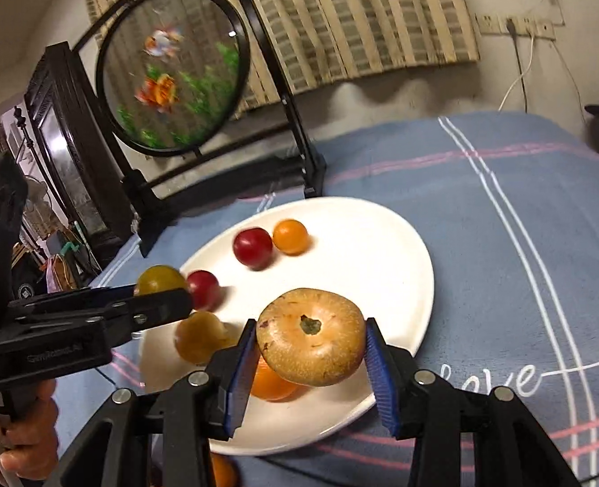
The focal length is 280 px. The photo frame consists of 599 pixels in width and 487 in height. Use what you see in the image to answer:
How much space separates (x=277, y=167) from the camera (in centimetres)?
40.6

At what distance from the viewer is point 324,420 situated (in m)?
0.126

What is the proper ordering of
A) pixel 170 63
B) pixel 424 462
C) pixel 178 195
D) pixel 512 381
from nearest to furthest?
pixel 424 462
pixel 512 381
pixel 170 63
pixel 178 195

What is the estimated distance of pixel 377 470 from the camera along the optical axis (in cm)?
10.5

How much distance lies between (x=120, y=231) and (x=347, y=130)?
1.326 metres

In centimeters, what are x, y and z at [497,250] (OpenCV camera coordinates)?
(15.8, 0.4, 18.0)

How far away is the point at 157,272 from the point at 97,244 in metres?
1.833

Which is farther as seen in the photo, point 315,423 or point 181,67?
point 181,67

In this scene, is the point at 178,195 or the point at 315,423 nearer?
the point at 315,423

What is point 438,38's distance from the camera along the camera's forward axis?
0.579 m

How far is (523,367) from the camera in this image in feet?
0.358

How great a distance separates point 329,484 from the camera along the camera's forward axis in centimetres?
10.5

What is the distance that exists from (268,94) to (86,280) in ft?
6.001

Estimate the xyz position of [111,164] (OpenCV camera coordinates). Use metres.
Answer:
(-1.113, -0.476, 1.306)

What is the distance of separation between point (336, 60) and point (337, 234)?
808 millimetres

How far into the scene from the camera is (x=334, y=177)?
39.1 cm

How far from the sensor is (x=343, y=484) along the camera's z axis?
0.338ft

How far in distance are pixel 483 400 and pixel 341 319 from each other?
0.206 ft

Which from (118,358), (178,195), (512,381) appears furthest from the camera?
(178,195)

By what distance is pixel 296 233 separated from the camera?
10.49 inches

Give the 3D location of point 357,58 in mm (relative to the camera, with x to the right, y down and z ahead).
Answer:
(173, -585, 713)

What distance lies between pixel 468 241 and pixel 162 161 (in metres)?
1.421

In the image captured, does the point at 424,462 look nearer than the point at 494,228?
Yes
